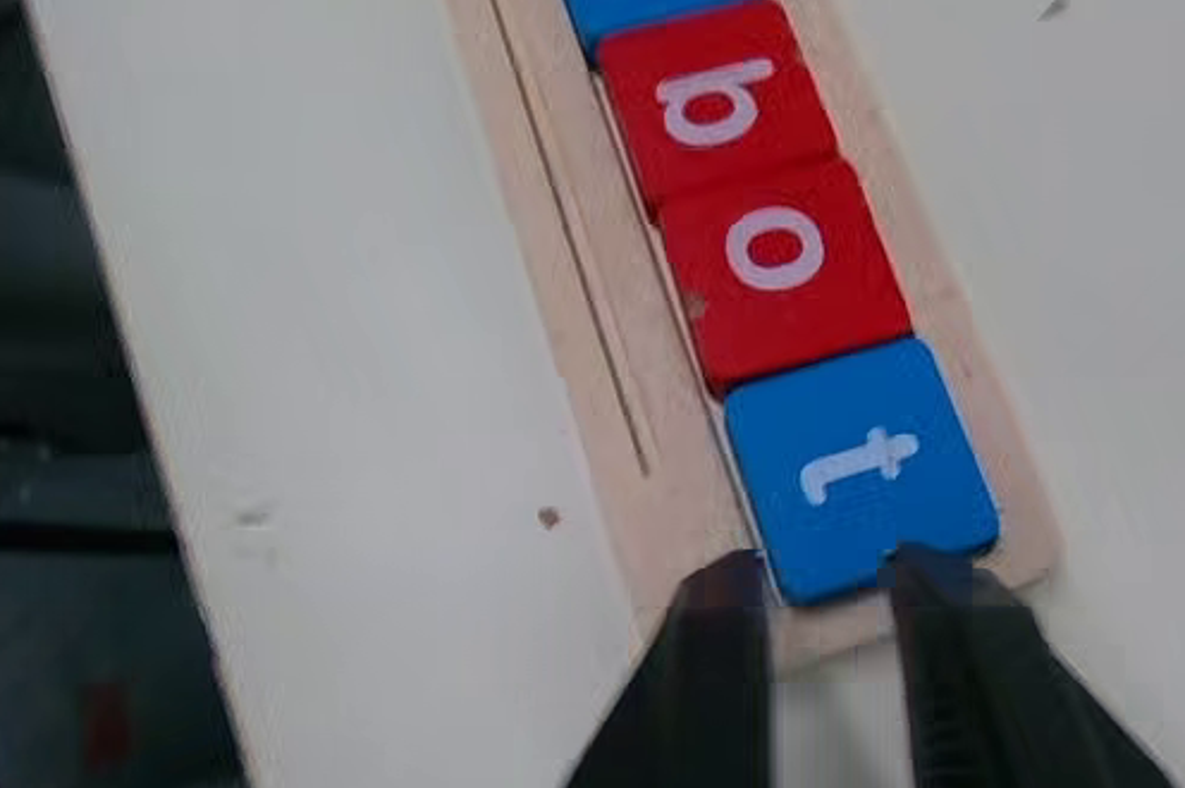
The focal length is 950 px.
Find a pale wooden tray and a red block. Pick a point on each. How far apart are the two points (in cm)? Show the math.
Pale wooden tray: at (665, 481), depth ≈ 13.5 cm
Red block: at (713, 91), depth ≈ 14.3 cm
Gap in the image plane ≈ 6.0 cm
Depth gap = 14.3 - 13.5 = 0.8 cm
Straight-line distance = sqrt(gap in the image plane^2 + depth gap^2) = sqrt(6.0^2 + 0.8^2) = 6.1 cm
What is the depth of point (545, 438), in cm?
15.4
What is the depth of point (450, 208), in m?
0.165
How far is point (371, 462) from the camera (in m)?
0.154
